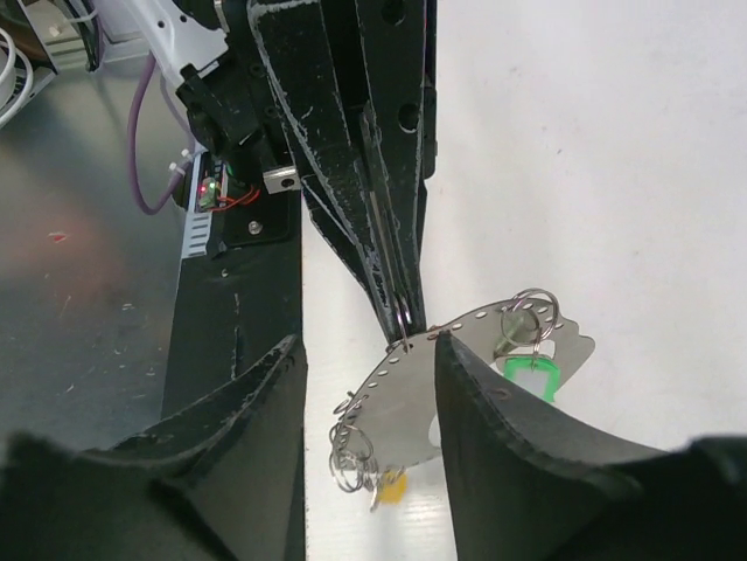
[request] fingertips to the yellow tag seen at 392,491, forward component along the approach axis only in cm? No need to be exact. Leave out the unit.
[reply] 4
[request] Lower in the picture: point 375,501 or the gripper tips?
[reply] point 375,501
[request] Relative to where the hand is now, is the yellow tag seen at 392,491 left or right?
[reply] right
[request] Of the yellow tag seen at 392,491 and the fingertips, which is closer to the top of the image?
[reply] the fingertips
